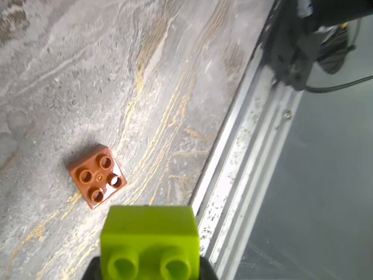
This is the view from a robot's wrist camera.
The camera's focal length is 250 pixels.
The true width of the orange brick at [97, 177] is 3.2 centimetres.
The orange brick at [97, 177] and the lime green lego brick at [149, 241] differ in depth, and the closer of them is the lime green lego brick.
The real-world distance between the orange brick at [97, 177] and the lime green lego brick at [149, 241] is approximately 11.4 centimetres.
